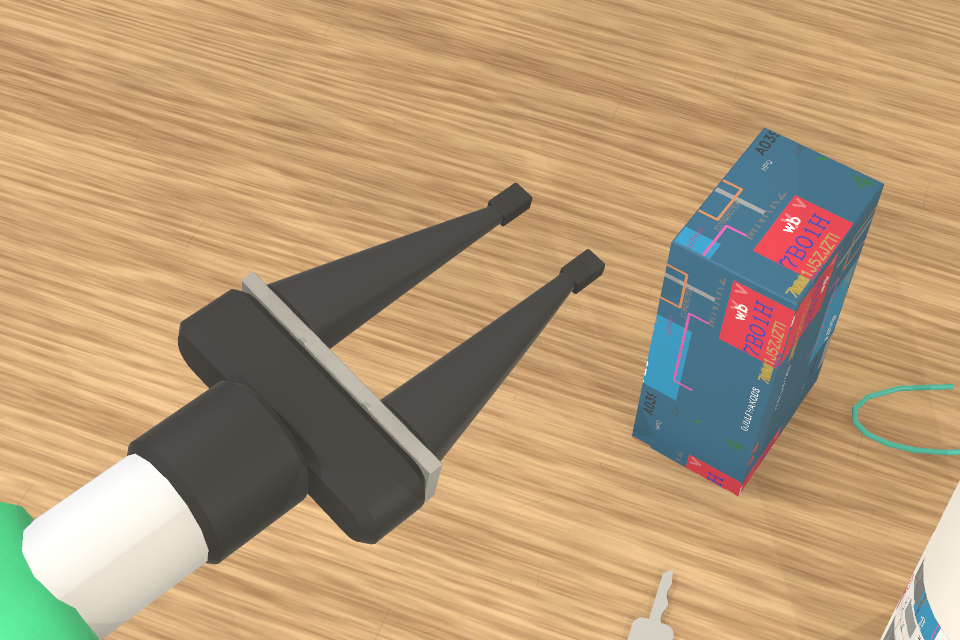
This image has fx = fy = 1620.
the point at (341, 304) z distance from camera (cm)	58.5
the box located at (751, 307) camera range (cm)	72.2
distance from camera to the point at (865, 192) (cm)	74.8
the point at (805, 539) camera depth (cm)	81.1
depth of the point at (246, 362) (cm)	56.5
depth of the point at (642, 491) (cm)	82.4
straight-line distance the point at (246, 362) to the box located at (751, 307) (cm)	25.8
